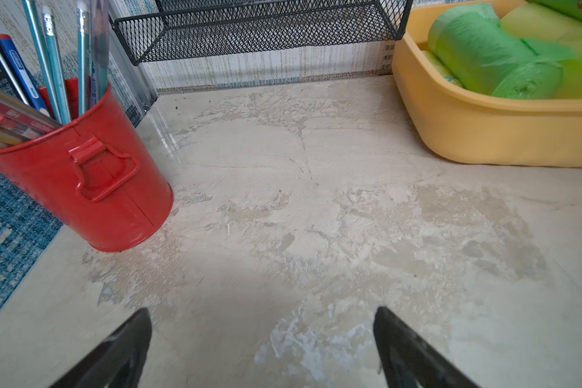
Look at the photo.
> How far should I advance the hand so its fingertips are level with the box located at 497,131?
11.1 cm
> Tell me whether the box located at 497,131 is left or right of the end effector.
right
